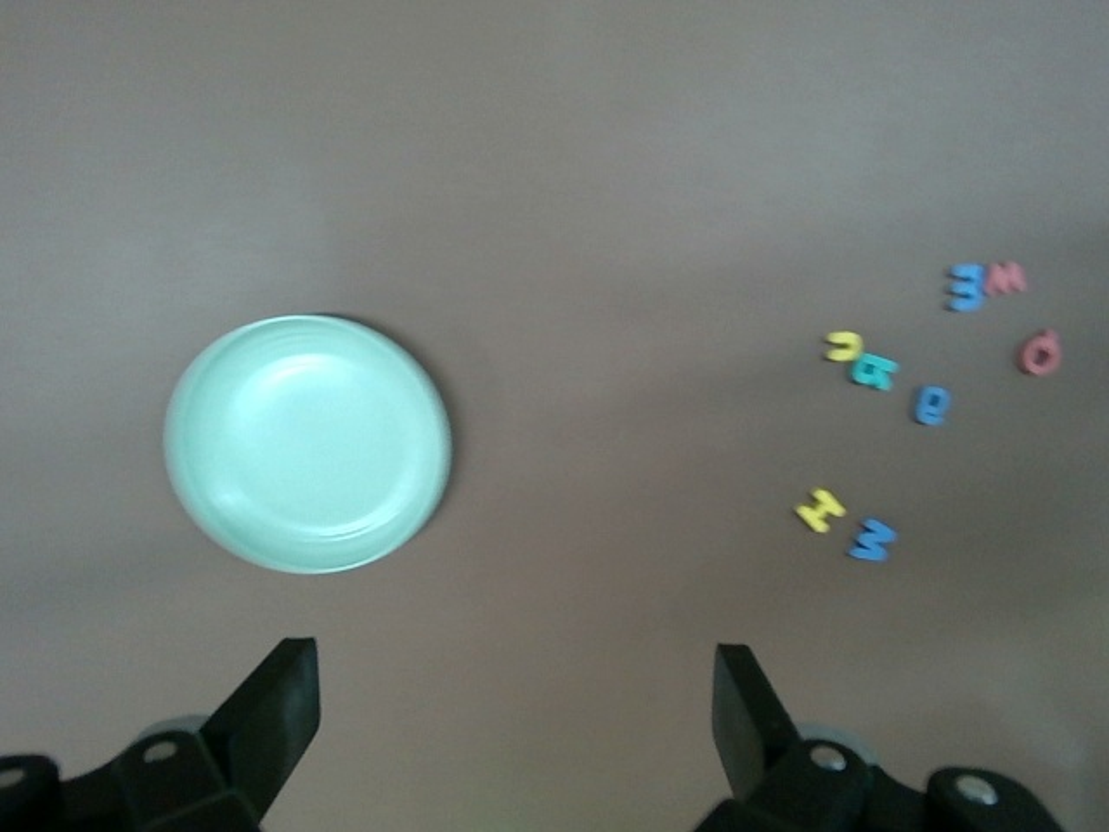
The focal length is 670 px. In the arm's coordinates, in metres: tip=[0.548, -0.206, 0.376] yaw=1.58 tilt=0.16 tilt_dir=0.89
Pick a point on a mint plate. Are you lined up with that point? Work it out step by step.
Mint plate: at (311, 446)
Spot straight below the gripper: (486, 411)
Error right in the image ≈ -0.136 m
Error up in the image ≈ -0.021 m
Image right, in the arm's axes = (cos(yaw), sin(yaw)) = (cos(1.58), sin(1.58)) = (-0.009, 1.000)
Image up, in the arm's axes = (-sin(yaw), cos(yaw)) = (-1.000, -0.009)
Move = error right * image right + error up * image up = -0.136 * (-0.009, 1.000) + (-0.021) * (-1.000, -0.009) = (0.022, -0.136) m
New position = tip + move = (0.548, -0.206) + (0.022, -0.136) = (0.570, -0.342) m
Length of the move = sqrt(0.022^2 + (-0.136)^2) = 0.138 m
Lined up (within 0.02 m)? 0.138 >= 0.02, so no
